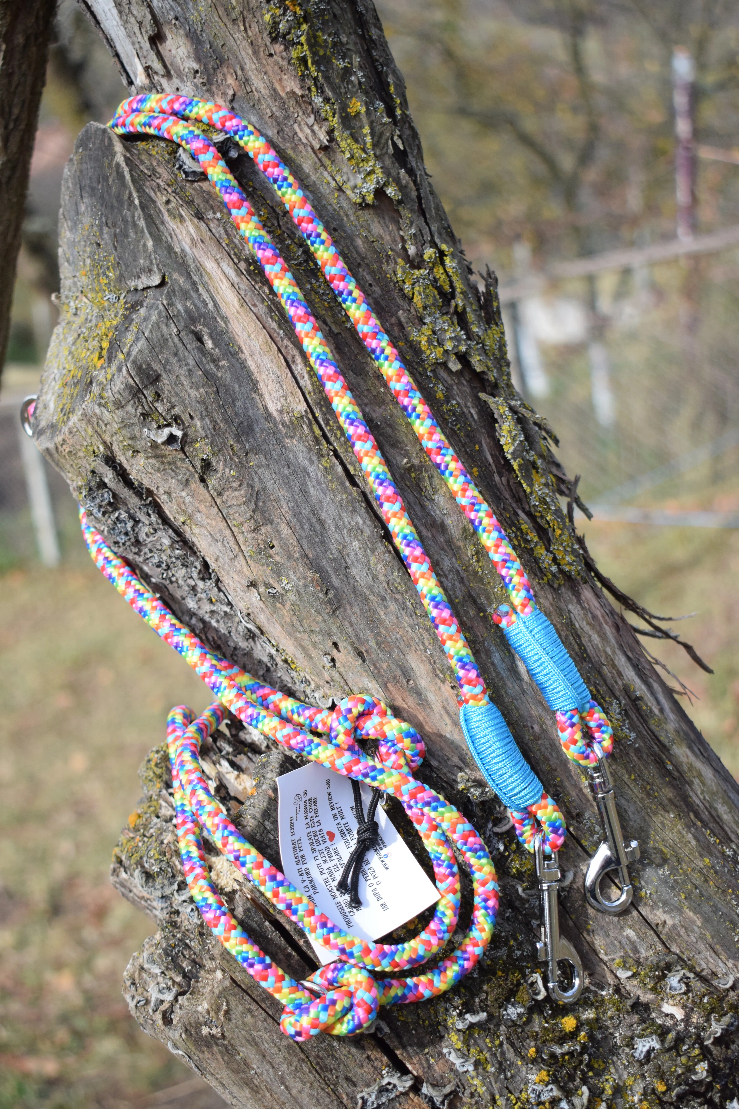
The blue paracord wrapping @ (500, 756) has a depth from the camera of 15.5in.
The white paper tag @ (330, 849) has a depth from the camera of 16.4in.
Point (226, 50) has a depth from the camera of 16.4in.
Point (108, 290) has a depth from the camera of 16.5in.
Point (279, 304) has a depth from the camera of 16.2in.
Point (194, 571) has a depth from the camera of 17.3in.
